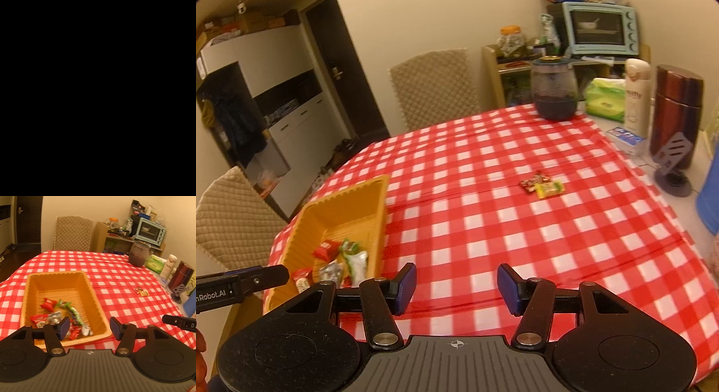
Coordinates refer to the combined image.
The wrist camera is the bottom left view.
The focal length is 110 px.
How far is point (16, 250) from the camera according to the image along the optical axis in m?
2.159

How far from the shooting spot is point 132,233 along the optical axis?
1.273 meters

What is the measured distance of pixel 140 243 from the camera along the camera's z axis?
65.1 cm

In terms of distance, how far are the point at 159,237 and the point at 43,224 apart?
5.196 feet

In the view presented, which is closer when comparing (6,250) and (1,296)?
(1,296)

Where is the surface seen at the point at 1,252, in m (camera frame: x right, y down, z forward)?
(-2.232, -0.967, 1.773)

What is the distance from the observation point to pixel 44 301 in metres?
0.358

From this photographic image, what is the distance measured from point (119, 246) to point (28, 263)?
131.7cm

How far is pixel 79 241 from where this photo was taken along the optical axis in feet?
3.946

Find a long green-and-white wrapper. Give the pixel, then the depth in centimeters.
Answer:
(73, 313), 31.3 centimeters

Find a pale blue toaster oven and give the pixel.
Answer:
(150, 231)

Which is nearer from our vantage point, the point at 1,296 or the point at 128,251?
the point at 1,296

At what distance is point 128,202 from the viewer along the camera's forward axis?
1.138 meters

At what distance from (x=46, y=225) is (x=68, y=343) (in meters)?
1.485

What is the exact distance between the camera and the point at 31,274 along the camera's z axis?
34.6cm

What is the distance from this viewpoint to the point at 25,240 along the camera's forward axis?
241.6 centimetres

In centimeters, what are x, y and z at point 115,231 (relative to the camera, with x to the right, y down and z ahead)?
(22.1, -75.3, 120.6)

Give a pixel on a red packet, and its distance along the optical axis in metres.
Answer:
(48, 304), 0.316 metres

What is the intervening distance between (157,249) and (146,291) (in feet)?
3.874

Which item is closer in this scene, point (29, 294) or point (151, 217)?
point (29, 294)
